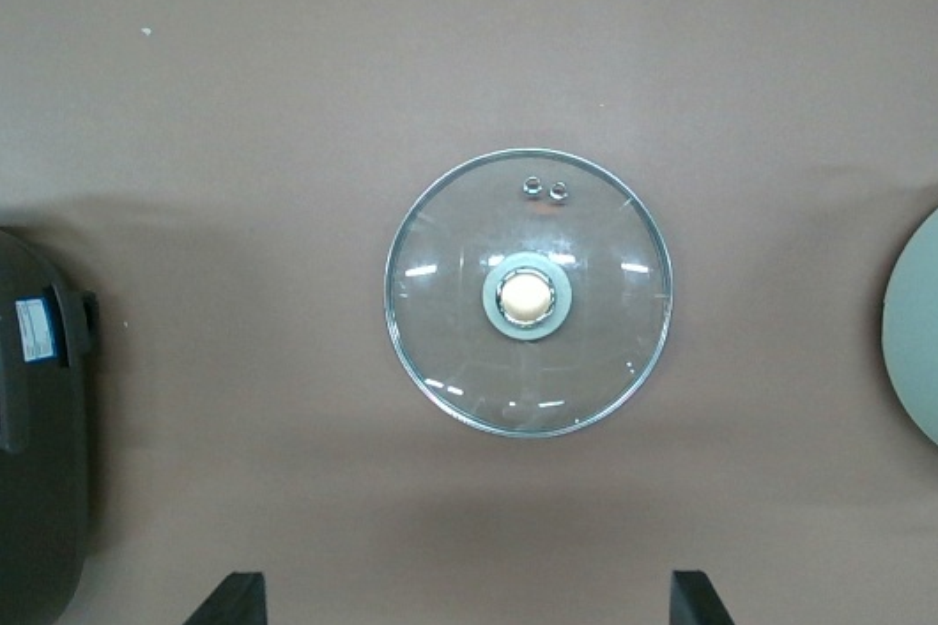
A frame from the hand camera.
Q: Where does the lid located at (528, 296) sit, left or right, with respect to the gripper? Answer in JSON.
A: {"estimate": "right"}
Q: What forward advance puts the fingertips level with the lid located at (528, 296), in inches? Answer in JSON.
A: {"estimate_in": 14.7}
